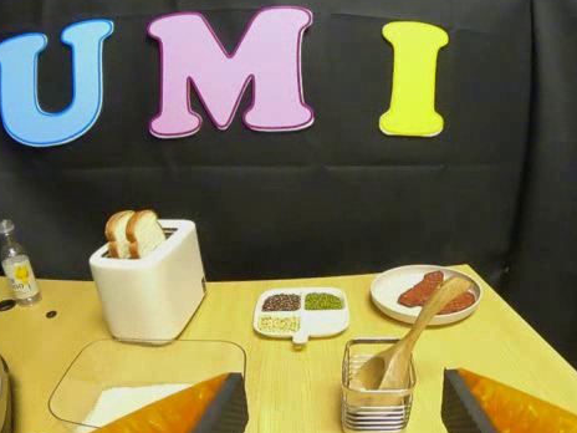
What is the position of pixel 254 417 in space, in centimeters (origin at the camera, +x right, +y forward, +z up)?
(-4.9, 42.6, -27.3)

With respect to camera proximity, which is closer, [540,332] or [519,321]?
[519,321]

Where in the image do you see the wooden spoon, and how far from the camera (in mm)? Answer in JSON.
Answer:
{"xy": [415, 329], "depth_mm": 389}

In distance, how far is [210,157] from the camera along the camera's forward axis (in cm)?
84.2

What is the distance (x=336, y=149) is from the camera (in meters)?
0.879

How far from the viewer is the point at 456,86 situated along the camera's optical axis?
88.6 centimetres

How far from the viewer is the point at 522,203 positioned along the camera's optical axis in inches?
38.74

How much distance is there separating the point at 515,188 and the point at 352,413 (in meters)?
0.889

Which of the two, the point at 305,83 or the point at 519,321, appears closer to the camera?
the point at 519,321

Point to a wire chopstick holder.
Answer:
[376, 403]

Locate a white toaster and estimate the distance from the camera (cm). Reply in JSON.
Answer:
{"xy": [151, 279], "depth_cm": 55.9}

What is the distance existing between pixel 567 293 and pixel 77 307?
1.165 metres

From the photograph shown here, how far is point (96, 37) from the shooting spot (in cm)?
73.6

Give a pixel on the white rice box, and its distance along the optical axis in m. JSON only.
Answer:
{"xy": [142, 390], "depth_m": 0.455}

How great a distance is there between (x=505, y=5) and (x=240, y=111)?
31.99 inches

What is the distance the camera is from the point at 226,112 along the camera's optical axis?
2.690 ft

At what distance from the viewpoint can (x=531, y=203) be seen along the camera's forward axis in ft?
3.144

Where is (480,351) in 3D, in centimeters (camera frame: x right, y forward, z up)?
(27.6, 51.2, -23.1)

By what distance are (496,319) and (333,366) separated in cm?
30.0

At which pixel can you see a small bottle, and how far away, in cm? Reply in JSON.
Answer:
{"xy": [15, 263], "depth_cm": 67.6}

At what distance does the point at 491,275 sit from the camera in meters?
1.032

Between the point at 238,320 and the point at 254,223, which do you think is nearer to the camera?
the point at 238,320
